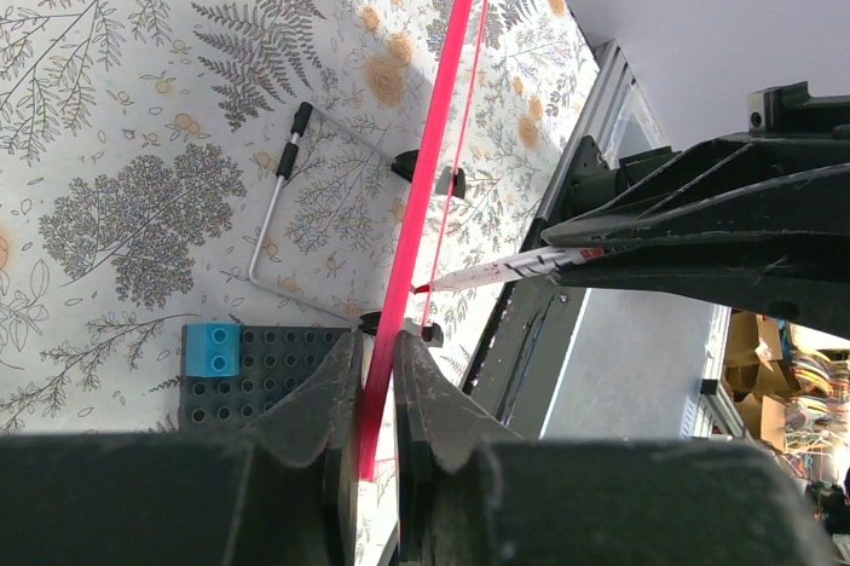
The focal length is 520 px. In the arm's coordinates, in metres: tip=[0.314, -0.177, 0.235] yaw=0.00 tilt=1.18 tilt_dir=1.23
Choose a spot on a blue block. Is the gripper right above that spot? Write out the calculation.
Blue block: pixel (209, 341)
Going straight down, the gripper lands at: (154, 361)
Error right in the image ≈ 0.024 m
Error up in the image ≈ 0.012 m
Image right, in the arm's axes = (cos(yaw), sin(yaw)) = (cos(0.00), sin(0.00)) = (1.000, 0.000)
Image up, in the arm's axes = (-sin(yaw), cos(yaw)) = (0.000, 1.000)
Move = error right × image right + error up × image up = 0.024 × (1.000, 0.000) + 0.012 × (0.000, 1.000) = (0.024, 0.012) m
New position = tip + move = (0.314, -0.177) + (0.024, 0.012) = (0.338, -0.165) m
Distance to move = √(0.024² + 0.012²) = 0.027 m
Lined up (within 0.02 m)? 0.027 ≥ 0.02, so no
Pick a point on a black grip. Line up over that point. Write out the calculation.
Black grip: pixel (301, 117)
Going straight down, the gripper lands at: (154, 361)
Error right in the image ≈ 0.089 m
Error up in the image ≈ 0.187 m
Image right, in the arm's axes = (cos(yaw), sin(yaw)) = (cos(0.00), sin(0.00)) = (1.000, 0.000)
Image up, in the arm's axes = (-sin(yaw), cos(yaw)) = (0.000, 1.000)
Move = error right × image right + error up × image up = 0.089 × (1.000, 0.000) + 0.187 × (0.000, 1.000) = (0.089, 0.187) m
New position = tip + move = (0.314, -0.177) + (0.089, 0.187) = (0.403, 0.010) m
Distance to move = √(0.089² + 0.187²) = 0.207 m
Lined up before moving (within 0.02 m)? 0.207 ≥ 0.02, so no
